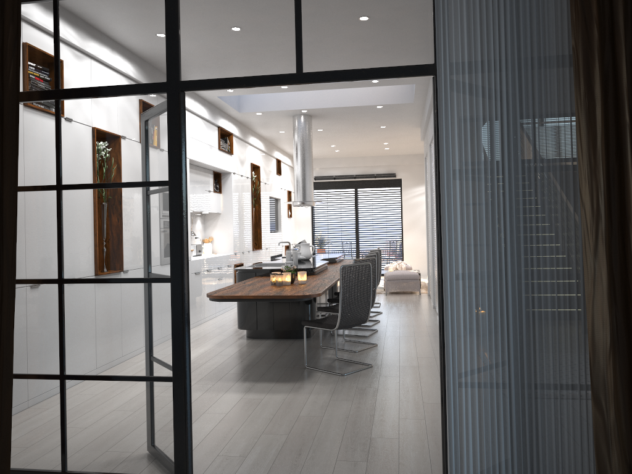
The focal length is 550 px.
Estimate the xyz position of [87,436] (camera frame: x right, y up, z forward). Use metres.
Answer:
(-1.24, -1.16, 2.96)

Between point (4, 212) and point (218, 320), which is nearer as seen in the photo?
point (4, 212)

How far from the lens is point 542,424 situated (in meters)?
2.36

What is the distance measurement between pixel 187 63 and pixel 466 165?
5.05 ft

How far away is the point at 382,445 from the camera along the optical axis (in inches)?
133

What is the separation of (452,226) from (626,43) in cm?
105

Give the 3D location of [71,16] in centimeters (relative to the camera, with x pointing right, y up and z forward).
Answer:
(-134, 113, 300)

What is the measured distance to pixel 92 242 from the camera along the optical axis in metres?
2.97

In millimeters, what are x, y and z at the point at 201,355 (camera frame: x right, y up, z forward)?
(-1255, -1453, 5997)

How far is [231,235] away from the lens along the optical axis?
31.8 ft

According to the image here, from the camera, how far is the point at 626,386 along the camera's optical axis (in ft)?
7.26

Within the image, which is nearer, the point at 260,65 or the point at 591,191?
the point at 591,191

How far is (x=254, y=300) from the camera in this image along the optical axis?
15.6 ft

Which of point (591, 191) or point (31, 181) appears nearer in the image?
point (591, 191)

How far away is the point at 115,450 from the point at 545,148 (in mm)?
2643

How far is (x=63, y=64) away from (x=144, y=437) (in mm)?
2070

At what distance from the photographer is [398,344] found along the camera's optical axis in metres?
6.30

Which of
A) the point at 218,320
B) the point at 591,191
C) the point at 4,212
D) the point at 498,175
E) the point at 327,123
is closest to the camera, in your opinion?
the point at 591,191

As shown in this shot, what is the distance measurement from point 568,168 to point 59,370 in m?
2.77

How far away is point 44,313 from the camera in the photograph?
3.01m

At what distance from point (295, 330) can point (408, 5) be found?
187 inches

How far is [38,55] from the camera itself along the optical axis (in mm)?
3027

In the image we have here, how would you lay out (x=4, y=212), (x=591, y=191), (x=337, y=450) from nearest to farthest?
(x=591, y=191)
(x=4, y=212)
(x=337, y=450)
